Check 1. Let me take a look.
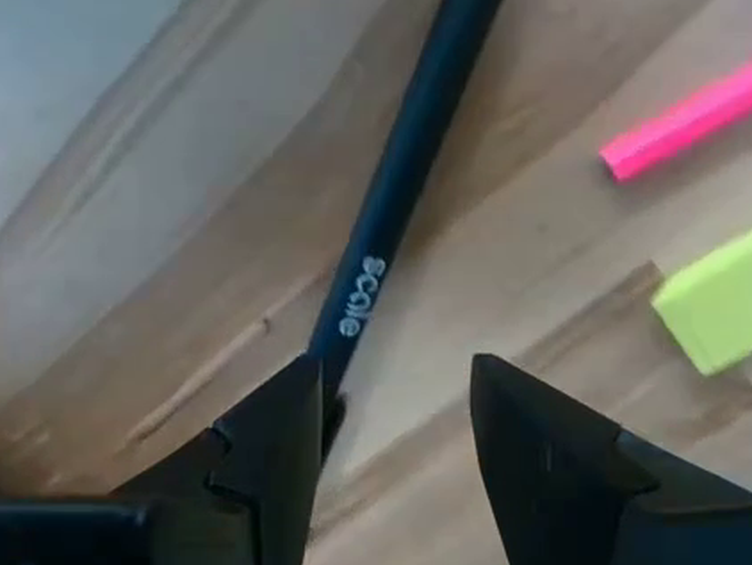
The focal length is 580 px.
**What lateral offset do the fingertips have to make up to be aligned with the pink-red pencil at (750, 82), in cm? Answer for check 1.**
6.1 cm right.

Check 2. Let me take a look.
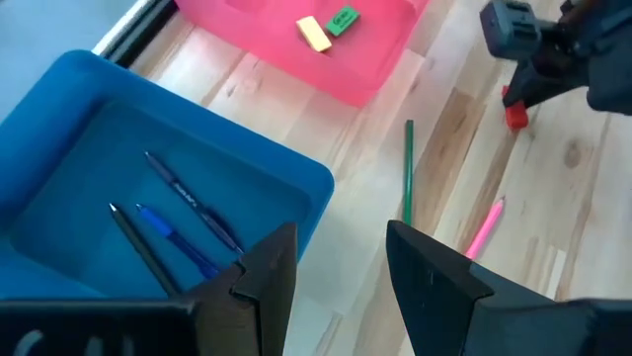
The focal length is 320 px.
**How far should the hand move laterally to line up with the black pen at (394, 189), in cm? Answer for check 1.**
0.2 cm left.

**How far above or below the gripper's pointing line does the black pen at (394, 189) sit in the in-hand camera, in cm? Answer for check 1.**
3.4 cm up.

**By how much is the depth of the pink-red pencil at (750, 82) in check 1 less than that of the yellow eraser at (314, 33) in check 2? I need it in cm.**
26.2 cm.

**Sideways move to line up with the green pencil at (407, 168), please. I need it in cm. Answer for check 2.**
8.2 cm right.

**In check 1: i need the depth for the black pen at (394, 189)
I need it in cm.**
Approx. 11.3 cm.

